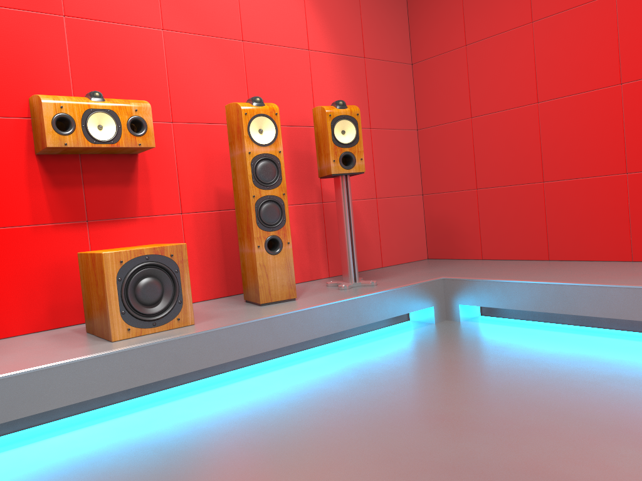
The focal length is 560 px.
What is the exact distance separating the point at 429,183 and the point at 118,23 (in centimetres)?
242

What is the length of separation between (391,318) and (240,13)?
2.02 metres

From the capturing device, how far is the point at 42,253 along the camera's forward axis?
262 centimetres

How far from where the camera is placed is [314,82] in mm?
3653

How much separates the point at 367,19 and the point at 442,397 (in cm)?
293

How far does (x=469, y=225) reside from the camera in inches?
157

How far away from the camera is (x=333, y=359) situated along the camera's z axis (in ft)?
8.50

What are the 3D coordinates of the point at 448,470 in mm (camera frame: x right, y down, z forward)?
(328, 592, 1430)

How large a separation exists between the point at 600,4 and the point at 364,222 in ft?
6.30

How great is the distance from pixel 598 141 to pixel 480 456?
2398 mm

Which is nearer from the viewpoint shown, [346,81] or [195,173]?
[195,173]

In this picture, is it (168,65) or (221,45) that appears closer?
(168,65)

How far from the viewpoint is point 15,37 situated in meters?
2.56

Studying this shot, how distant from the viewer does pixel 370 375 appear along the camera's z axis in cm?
230

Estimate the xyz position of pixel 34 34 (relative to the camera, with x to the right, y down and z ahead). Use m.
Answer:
(-1.35, -0.97, 2.61)

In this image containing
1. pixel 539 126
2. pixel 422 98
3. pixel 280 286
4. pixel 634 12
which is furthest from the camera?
pixel 422 98

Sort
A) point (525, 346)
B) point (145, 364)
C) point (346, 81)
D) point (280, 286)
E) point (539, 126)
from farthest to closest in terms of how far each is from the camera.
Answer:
point (346, 81) → point (539, 126) → point (280, 286) → point (525, 346) → point (145, 364)

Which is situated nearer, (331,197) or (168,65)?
(168,65)

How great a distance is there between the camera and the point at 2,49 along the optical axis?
99.5 inches

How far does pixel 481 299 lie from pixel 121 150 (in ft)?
6.65

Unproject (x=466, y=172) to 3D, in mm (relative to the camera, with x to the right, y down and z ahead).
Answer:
(1039, -485, 3962)

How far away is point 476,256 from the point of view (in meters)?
3.97

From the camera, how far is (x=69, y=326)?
2.69m
